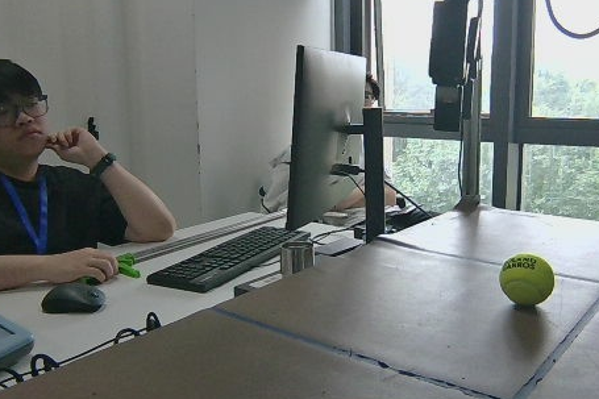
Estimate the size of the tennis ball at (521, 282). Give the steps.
Real size ≈ 6.3 cm
Opposite edges: (508, 296), (544, 261)
Size in the image = √((544 - 508)² + (296 - 261)²) = 50 px
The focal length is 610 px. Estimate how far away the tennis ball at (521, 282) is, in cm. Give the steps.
Depth = focal length × real size / size in the image = 610 × 6.3 / 50 = 76.9 cm
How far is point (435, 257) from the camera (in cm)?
101.6
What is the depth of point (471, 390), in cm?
57.4
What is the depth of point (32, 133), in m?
1.32
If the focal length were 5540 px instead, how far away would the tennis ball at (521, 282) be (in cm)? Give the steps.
Depth = focal length × real size / size in the image = 5540 × 6.3 / 50 = 698.0 cm
